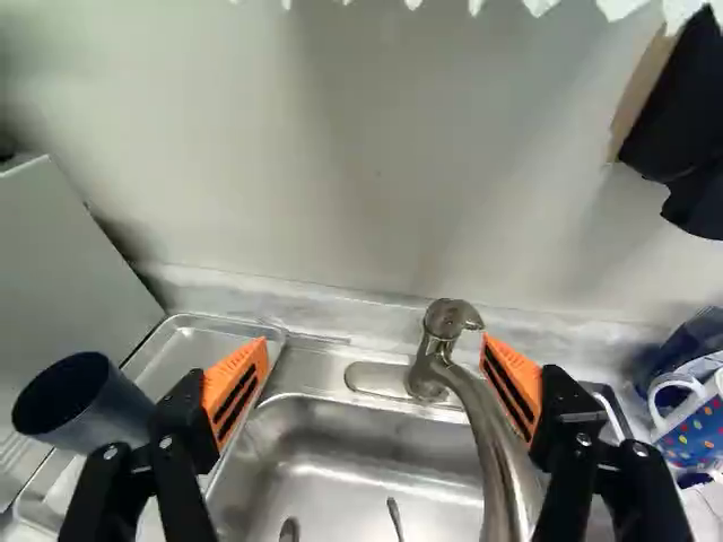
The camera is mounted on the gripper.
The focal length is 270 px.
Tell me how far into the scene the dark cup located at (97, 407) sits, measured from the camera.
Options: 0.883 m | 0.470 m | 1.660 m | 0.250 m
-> 0.250 m
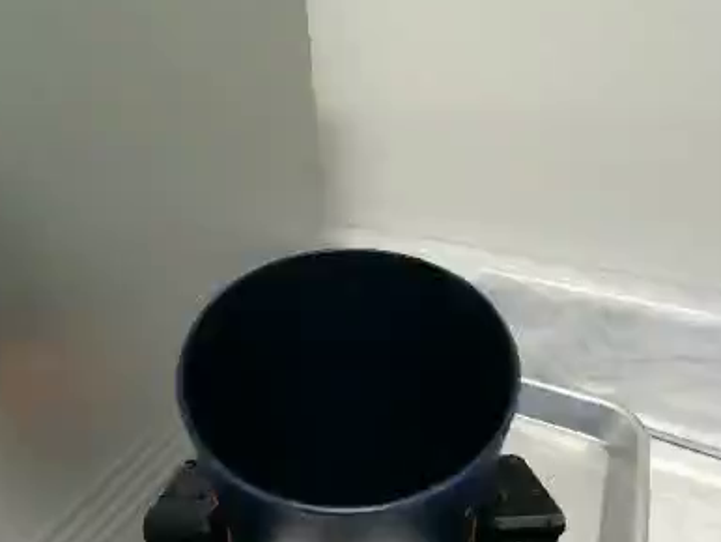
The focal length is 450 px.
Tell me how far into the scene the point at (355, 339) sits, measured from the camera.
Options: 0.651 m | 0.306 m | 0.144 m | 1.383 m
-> 0.144 m
